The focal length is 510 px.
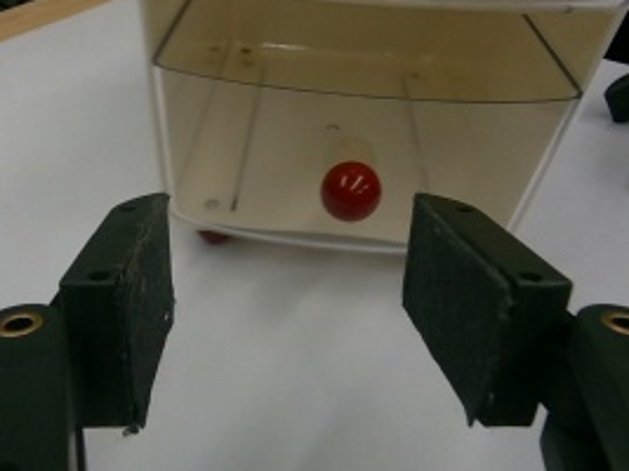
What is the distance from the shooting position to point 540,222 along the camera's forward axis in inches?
9.59

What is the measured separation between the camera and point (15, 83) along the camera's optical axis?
0.950 ft

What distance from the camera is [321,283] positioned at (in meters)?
0.201

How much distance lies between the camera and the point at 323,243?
193 mm

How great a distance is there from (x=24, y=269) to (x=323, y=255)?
0.119 metres

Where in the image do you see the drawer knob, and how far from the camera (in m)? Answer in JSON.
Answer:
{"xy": [352, 191], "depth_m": 0.150}

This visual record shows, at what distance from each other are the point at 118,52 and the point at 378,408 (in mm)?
290

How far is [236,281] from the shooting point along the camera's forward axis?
19.6 cm

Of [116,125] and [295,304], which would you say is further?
[116,125]

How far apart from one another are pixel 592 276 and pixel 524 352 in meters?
0.161

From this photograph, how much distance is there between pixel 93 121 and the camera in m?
0.268

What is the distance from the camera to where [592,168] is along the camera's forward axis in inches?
11.10

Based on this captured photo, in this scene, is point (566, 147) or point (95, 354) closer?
point (95, 354)

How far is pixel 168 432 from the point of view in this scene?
0.148m

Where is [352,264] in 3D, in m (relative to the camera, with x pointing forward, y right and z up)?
(0.210, 0.014, -0.012)

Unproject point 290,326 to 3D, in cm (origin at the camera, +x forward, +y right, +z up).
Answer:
(18.3, -0.9, -3.3)

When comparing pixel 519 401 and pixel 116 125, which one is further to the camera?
pixel 116 125
